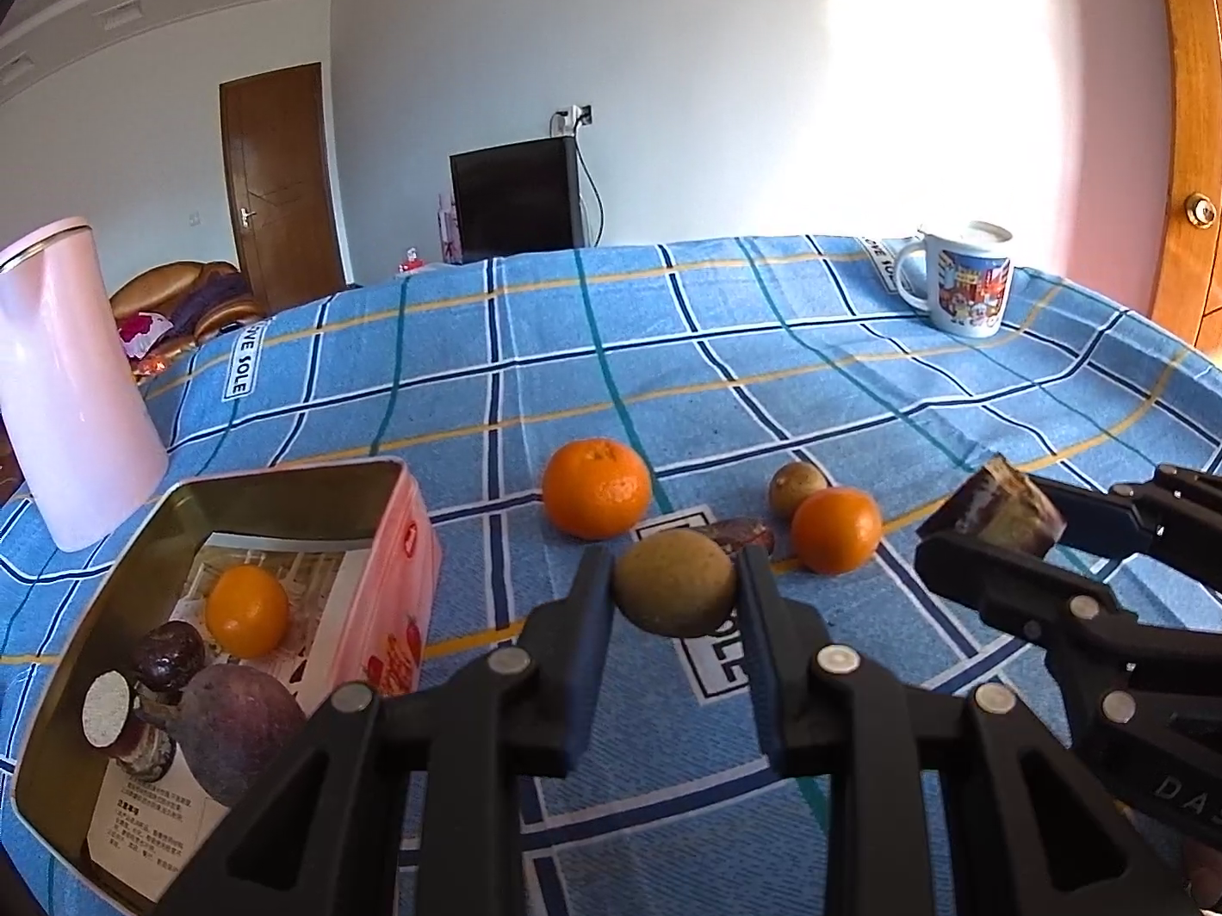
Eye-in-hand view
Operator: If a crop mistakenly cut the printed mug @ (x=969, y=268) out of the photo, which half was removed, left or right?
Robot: right
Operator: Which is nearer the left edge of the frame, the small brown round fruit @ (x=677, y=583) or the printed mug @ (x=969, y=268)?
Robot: the small brown round fruit
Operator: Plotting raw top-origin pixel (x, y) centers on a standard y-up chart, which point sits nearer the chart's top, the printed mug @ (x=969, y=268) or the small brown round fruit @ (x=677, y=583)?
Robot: the small brown round fruit
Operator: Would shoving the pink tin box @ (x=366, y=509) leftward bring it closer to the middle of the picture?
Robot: no
